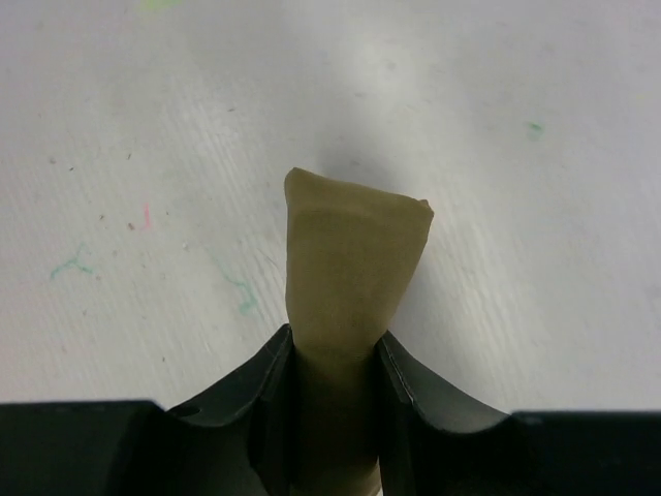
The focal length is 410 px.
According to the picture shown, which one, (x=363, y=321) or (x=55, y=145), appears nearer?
(x=363, y=321)

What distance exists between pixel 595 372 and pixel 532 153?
0.330ft

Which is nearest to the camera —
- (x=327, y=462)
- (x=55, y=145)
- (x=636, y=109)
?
(x=327, y=462)

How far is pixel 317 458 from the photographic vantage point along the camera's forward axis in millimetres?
111

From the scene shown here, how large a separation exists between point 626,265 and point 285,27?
178 millimetres

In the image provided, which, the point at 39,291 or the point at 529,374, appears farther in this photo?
the point at 39,291

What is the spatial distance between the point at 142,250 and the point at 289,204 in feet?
0.336

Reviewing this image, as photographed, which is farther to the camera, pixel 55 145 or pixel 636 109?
pixel 55 145

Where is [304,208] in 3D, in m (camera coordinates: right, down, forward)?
(-0.010, -0.014, 0.122)

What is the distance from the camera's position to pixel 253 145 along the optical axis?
18.2 cm

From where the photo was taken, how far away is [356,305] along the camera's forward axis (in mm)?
117

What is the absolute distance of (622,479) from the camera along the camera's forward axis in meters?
0.030

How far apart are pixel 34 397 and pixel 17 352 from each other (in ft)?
0.083

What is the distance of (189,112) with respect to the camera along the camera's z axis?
7.19 inches

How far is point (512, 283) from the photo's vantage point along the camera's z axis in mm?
177

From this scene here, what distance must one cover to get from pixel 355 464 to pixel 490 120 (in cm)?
14.1

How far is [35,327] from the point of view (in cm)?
20.6

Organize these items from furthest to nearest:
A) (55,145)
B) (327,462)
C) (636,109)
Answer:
1. (55,145)
2. (636,109)
3. (327,462)

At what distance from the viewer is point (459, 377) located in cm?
18.5

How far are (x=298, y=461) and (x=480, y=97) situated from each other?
0.500 feet

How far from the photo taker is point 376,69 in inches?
6.76

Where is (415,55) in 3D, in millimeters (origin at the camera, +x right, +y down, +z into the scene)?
(32, -84, 169)

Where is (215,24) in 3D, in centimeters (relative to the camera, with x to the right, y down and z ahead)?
(-5.4, -10.1, 17.7)
